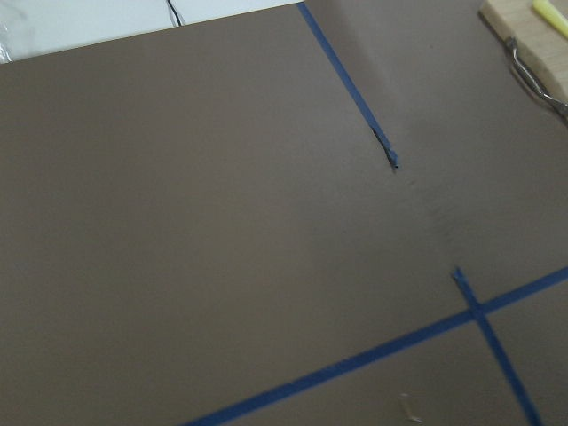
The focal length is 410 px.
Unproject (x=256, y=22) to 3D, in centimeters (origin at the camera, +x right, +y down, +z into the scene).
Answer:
(-3.1, -21.9, 46.9)

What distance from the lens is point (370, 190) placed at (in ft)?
1.277

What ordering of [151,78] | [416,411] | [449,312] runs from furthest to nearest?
1. [151,78]
2. [449,312]
3. [416,411]

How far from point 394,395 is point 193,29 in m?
0.413

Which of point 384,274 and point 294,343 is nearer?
point 294,343

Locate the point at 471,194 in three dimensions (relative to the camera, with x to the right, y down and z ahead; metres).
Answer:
(0.181, -0.020, 0.398)

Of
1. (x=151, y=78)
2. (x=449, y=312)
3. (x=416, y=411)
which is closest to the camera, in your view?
(x=416, y=411)

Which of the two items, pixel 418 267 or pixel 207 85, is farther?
pixel 207 85

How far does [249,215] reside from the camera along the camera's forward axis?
367 millimetres

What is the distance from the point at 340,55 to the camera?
1.508 feet

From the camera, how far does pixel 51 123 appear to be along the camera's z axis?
386mm

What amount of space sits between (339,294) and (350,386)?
7.1 centimetres

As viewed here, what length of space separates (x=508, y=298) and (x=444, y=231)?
3.07 inches

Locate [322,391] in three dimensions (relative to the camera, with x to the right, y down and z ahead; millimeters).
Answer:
(29, 133, 311)

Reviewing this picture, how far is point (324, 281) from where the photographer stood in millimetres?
347

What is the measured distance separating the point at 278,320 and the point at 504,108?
13.32 inches

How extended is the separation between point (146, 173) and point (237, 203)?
0.087 metres

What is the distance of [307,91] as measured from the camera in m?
0.433

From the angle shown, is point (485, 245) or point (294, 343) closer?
point (294, 343)

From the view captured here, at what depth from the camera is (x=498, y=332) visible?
0.343 metres

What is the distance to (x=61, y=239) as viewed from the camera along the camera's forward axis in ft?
1.117

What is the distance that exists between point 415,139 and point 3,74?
1.368 ft

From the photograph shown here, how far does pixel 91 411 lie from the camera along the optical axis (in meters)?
0.290
